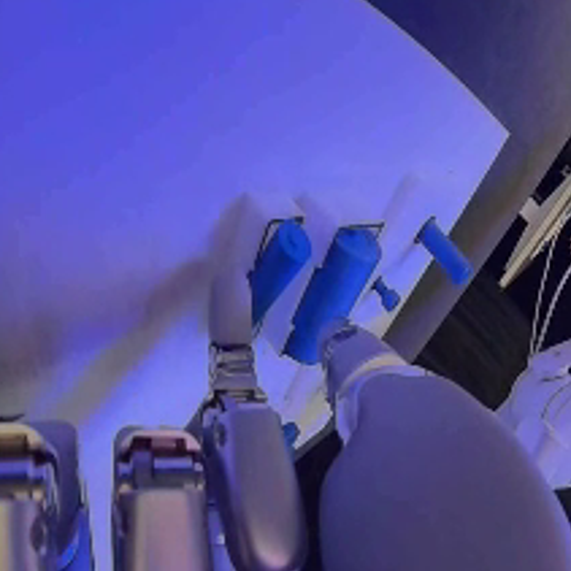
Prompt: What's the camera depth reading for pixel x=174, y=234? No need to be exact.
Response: Roughly 12 cm

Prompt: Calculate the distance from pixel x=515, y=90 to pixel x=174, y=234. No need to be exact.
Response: Roughly 28 cm

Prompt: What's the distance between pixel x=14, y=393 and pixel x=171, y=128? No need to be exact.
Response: Roughly 8 cm

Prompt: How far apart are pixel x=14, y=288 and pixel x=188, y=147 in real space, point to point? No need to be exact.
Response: Roughly 6 cm

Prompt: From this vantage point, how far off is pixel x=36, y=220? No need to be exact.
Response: Roughly 8 cm

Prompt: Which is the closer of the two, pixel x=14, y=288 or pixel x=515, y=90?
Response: Pixel x=14, y=288

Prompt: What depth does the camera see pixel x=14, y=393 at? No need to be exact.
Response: Roughly 10 cm

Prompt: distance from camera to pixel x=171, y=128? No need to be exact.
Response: Roughly 10 cm

